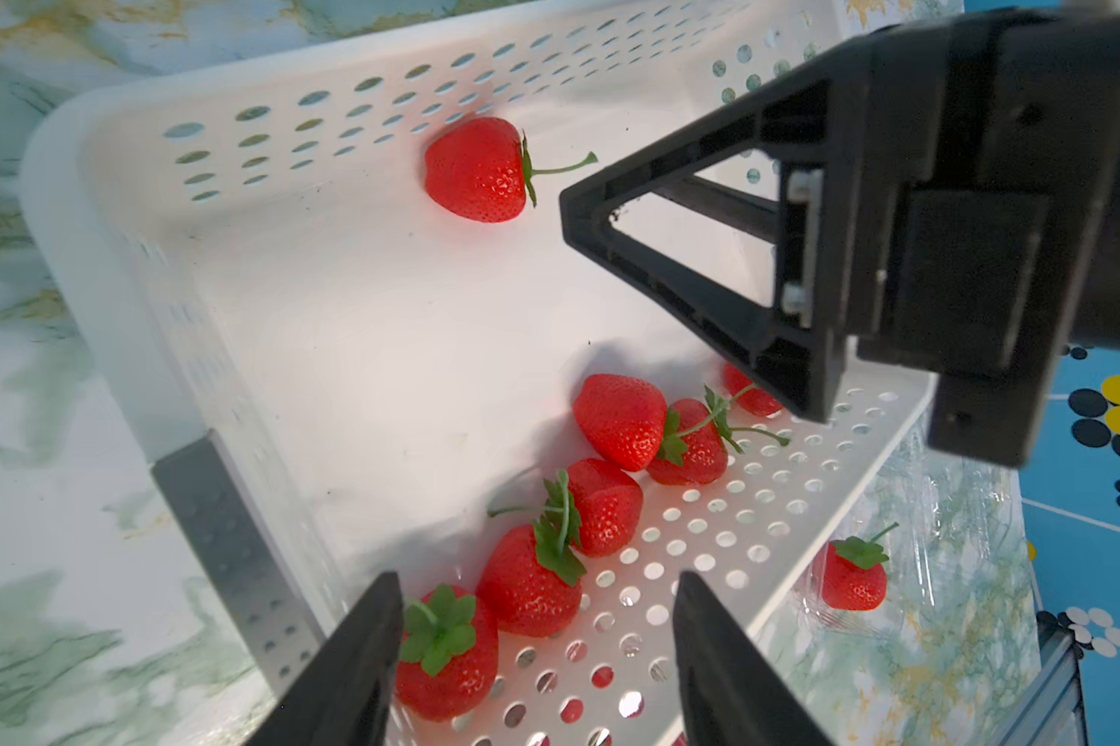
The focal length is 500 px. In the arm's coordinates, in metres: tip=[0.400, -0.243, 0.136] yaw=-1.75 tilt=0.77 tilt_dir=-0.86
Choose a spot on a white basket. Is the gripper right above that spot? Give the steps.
White basket: at (382, 340)
Where the gripper would land: (369, 486)
Error right in the picture ≈ 0.004 m
Error up in the picture ≈ 0.053 m
Picture right, in the arm's axes = (cos(yaw), sin(yaw)) = (cos(-1.75), sin(-1.75)) = (-0.178, -0.984)
Picture up, in the arm's axes = (-sin(yaw), cos(yaw)) = (0.984, -0.178)
Move = error right × picture right + error up × picture up = 0.004 × (-0.178, -0.984) + 0.053 × (0.984, -0.178) = (0.051, -0.013) m
New position = tip + move = (0.400, -0.243) + (0.051, -0.013) = (0.451, -0.256) m
Length of the move = √(0.051² + (-0.013)²) = 0.053 m
Lined up (within 0.02 m)? 0.053 ≥ 0.02, so no
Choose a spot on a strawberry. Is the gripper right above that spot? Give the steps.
Strawberry: at (482, 172)
Where the gripper would land: (369, 486)
Error right in the picture ≈ 0.034 m
Error up in the picture ≈ 0.115 m
Picture right, in the arm's axes = (cos(yaw), sin(yaw)) = (cos(-1.75), sin(-1.75)) = (-0.178, -0.984)
Picture up, in the arm's axes = (-sin(yaw), cos(yaw)) = (0.984, -0.178)
Move = error right × picture right + error up × picture up = 0.034 × (-0.178, -0.984) + 0.115 × (0.984, -0.178) = (0.107, -0.054) m
New position = tip + move = (0.400, -0.243) + (0.107, -0.054) = (0.507, -0.297) m
Length of the move = √(0.107² + (-0.054)²) = 0.120 m
Lined up (within 0.02 m)? 0.120 ≥ 0.02, so no
